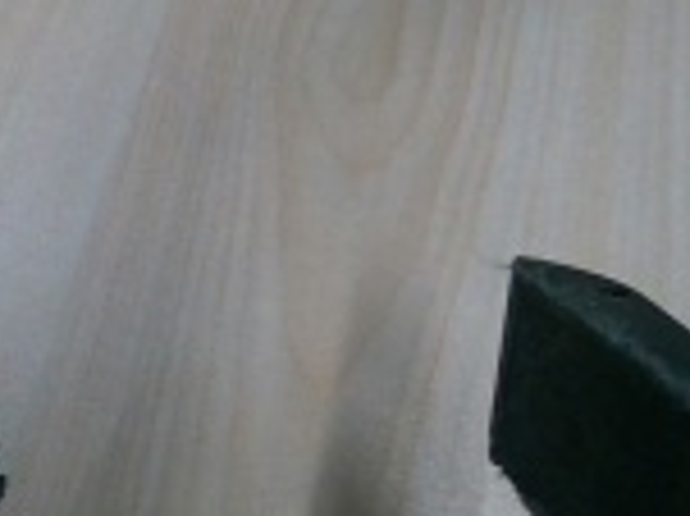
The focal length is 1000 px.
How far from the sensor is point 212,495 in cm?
12.8

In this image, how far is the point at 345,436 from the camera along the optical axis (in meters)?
0.135

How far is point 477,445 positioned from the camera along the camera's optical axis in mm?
137

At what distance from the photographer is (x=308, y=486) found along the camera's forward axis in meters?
0.131

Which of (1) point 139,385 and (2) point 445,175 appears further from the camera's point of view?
(2) point 445,175

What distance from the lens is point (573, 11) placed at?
183 millimetres

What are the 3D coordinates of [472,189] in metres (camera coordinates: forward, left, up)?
(0.160, -0.019, 0.011)

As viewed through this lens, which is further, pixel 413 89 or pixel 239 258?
pixel 413 89

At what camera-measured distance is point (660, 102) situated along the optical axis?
0.174 metres

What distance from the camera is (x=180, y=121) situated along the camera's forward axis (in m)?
0.160

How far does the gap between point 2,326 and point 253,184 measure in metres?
0.045

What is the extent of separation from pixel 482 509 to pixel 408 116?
2.56 inches

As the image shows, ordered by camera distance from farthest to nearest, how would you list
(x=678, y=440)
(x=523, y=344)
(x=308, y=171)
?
(x=308, y=171)
(x=523, y=344)
(x=678, y=440)

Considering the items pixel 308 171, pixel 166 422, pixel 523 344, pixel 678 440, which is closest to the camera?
pixel 678 440

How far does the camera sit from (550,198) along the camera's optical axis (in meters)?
0.161

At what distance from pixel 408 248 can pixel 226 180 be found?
1.17 inches

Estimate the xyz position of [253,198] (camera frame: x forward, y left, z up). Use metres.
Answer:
(0.154, 0.014, 0.009)

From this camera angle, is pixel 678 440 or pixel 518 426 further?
pixel 518 426

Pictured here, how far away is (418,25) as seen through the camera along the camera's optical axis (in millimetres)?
177

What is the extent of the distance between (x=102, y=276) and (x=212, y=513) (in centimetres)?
3.9

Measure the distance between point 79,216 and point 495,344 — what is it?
0.064 metres

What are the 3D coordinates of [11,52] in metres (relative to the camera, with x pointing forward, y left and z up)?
(0.163, 0.057, 0.035)

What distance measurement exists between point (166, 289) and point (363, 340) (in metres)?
0.029
